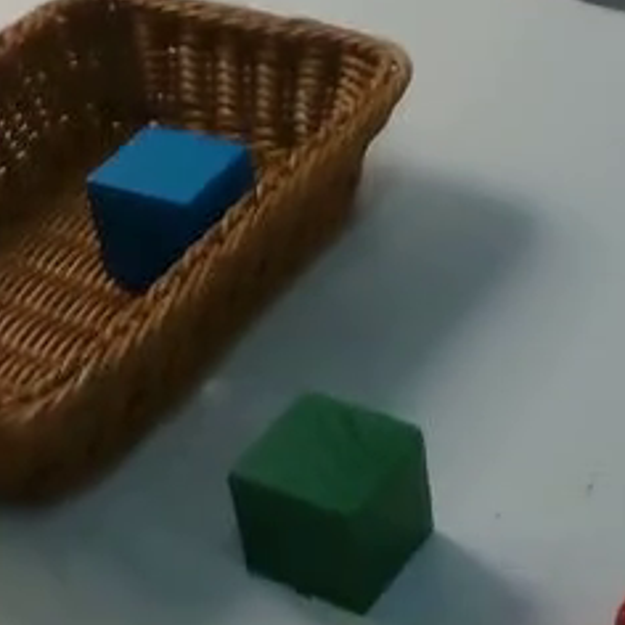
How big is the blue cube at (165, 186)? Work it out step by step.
True size ≈ 6.6 cm
Opposite edges: (102, 250), (214, 137)
Size in pixels = sqrt((214 - 102)^2 + (250 - 137)^2) = 159 px
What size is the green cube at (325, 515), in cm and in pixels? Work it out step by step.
True size ≈ 6.6 cm
Opposite edges: (298, 588), (365, 409)
Size in pixels = sqrt((365 - 298)^2 + (588 - 409)^2) = 191 px
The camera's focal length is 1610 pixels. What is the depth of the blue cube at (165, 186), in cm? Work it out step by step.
Distance from the camera = focal length * true size / size in pixels = 1610 * 6.6 / 159 = 66.8 cm
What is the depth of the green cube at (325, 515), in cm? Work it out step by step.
Distance from the camera = focal length * true size / size in pixels = 1610 * 6.6 / 191 = 55.6 cm
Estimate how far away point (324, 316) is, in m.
0.677
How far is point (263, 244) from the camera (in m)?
0.646
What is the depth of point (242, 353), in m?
0.664
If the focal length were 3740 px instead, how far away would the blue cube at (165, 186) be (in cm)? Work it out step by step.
Distance from the camera = focal length * true size / size in pixels = 3740 * 6.6 / 159 = 155.2 cm
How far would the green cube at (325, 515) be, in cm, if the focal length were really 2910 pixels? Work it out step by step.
Distance from the camera = focal length * true size / size in pixels = 2910 * 6.6 / 191 = 100.6 cm
